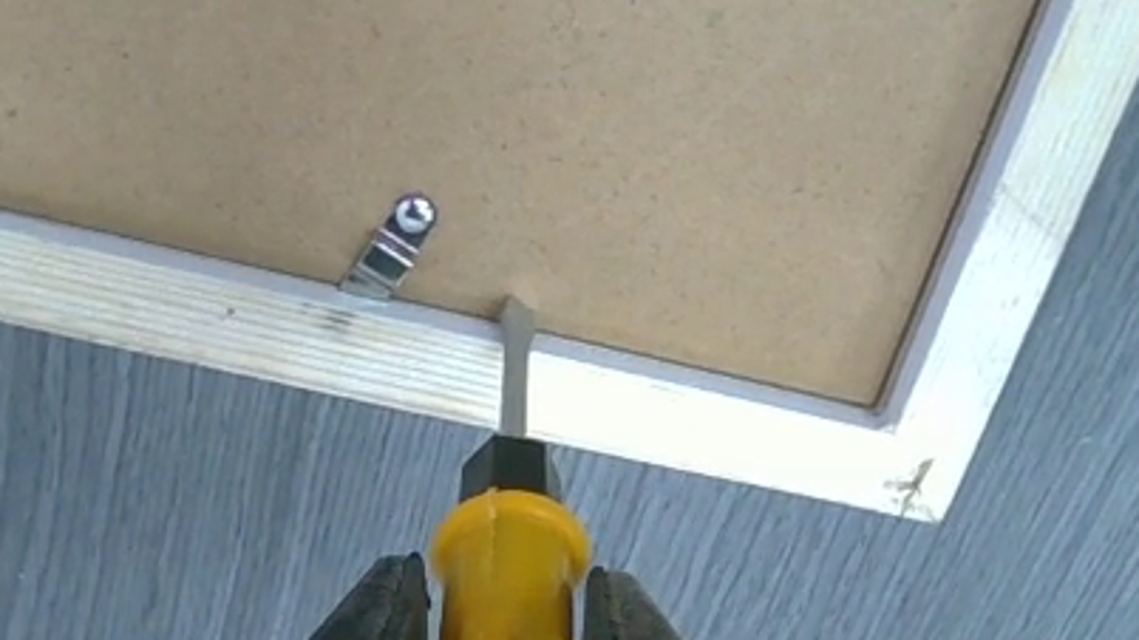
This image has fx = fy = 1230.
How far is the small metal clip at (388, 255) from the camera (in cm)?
21.2
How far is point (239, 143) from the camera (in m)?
0.195
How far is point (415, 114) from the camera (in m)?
0.195
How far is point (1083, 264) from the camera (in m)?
0.220
